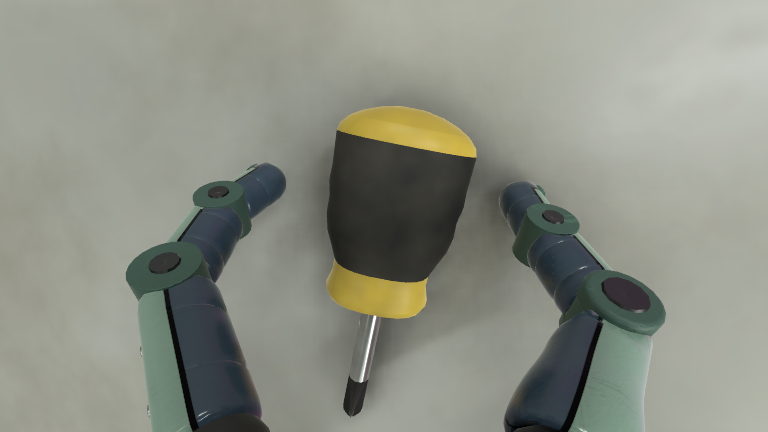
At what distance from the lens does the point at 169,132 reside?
0.388ft

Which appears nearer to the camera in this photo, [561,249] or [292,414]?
[561,249]

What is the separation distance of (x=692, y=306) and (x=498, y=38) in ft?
0.293

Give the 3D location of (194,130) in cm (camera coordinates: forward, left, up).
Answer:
(11.6, 6.5, 2.9)

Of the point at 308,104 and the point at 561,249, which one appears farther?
the point at 308,104

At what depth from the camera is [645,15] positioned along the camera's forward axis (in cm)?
8.6

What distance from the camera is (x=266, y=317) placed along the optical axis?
0.119m

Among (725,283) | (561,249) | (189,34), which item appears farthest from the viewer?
(189,34)

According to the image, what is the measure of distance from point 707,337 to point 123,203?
0.625 feet

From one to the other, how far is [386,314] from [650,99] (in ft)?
0.287

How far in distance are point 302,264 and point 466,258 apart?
0.175ft

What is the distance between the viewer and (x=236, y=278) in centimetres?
11.9

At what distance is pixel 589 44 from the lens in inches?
3.51

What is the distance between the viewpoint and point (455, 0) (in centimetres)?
9.5

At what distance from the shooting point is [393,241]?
75mm

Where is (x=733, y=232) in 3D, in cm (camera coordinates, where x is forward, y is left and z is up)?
(8.7, -9.0, -0.4)

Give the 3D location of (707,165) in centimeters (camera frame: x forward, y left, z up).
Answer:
(8.7, -8.3, 1.3)

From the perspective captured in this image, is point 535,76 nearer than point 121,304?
Yes

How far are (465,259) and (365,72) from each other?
0.064 meters

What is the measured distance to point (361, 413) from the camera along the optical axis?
0.115m

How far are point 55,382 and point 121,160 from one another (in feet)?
0.336

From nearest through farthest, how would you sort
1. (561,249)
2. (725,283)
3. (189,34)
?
(561,249) < (725,283) < (189,34)

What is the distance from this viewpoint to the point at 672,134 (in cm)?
8.8
